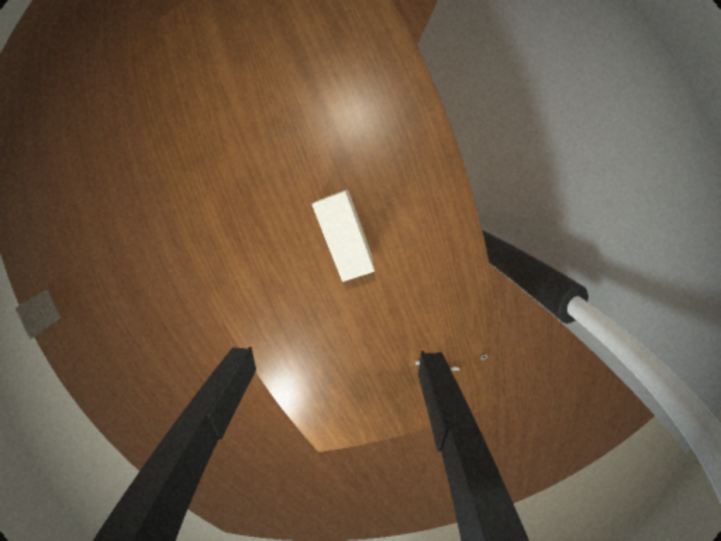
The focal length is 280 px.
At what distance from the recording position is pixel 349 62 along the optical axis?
34.1 centimetres

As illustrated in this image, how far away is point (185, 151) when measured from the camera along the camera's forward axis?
1.251 feet

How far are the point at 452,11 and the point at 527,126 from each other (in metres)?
0.443

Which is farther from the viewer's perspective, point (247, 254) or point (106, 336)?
point (106, 336)

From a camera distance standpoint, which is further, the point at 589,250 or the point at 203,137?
the point at 589,250

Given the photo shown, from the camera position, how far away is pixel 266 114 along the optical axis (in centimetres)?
36.8

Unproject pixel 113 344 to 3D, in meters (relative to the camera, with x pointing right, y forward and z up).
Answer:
(-2.060, 1.594, -0.616)

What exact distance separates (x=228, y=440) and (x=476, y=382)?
2295 mm

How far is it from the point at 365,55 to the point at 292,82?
12.1 centimetres

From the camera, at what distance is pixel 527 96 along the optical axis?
49.2 centimetres

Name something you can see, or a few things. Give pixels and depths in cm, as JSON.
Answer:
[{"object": "block", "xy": [344, 235], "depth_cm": 36.0}]

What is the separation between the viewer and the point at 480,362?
52.0 centimetres

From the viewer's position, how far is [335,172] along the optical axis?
40.1cm

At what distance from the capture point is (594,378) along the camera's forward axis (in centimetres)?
170.1

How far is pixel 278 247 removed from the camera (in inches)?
17.32

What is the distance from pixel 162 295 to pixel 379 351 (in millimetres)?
1579

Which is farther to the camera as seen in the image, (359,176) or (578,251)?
(578,251)

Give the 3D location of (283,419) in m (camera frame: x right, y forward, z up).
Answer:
(-0.555, 1.751, -1.075)
